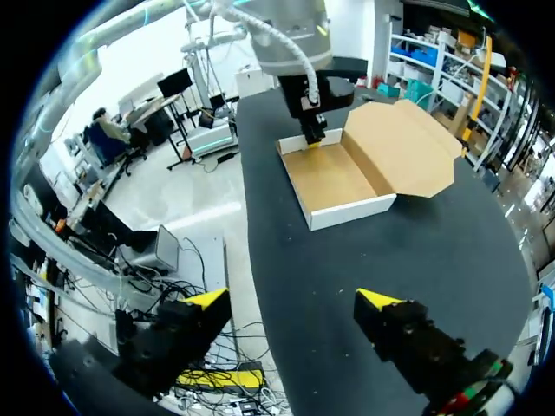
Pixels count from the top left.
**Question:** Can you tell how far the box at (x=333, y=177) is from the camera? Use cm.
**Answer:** 32.2

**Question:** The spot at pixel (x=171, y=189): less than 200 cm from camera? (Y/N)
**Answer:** Y.

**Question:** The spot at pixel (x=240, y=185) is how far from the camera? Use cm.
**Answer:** 140.5

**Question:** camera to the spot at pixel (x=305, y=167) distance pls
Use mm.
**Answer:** 340

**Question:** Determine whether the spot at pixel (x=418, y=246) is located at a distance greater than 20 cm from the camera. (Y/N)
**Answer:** Y.

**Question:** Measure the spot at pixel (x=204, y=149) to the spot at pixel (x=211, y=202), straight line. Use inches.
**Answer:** 25.2

